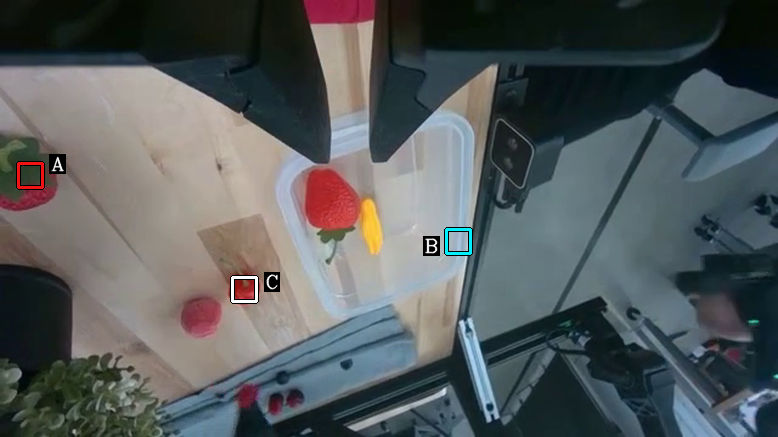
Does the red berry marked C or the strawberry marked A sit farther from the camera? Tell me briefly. The red berry, by depth.
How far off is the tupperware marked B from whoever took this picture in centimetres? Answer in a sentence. The depth is 31.2 centimeters.
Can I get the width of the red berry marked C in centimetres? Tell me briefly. 2.7 centimeters or so.
